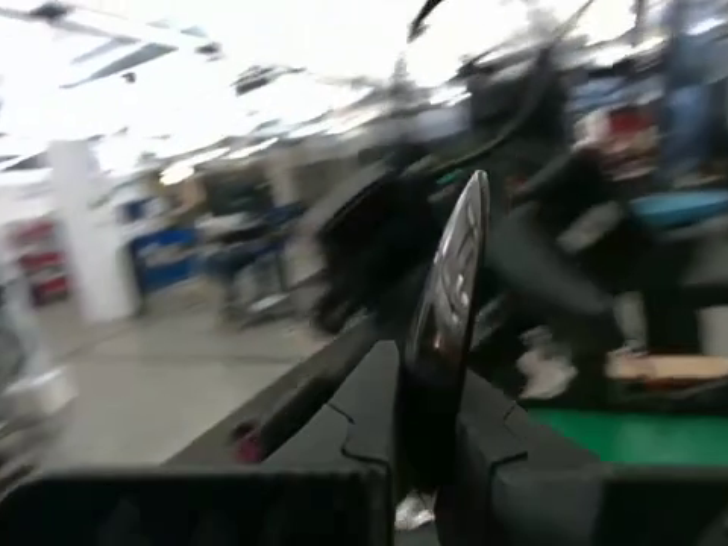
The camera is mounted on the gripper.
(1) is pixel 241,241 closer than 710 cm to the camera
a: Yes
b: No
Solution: a: Yes
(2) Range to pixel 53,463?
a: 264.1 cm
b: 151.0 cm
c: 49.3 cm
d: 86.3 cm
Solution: a: 264.1 cm
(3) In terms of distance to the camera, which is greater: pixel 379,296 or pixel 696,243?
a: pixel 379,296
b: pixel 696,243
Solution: b: pixel 696,243
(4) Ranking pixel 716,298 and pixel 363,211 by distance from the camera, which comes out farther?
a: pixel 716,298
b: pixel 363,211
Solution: a: pixel 716,298
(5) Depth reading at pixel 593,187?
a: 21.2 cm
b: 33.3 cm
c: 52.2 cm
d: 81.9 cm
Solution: a: 21.2 cm
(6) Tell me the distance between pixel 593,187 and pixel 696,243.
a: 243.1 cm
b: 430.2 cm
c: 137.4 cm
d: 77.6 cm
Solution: d: 77.6 cm
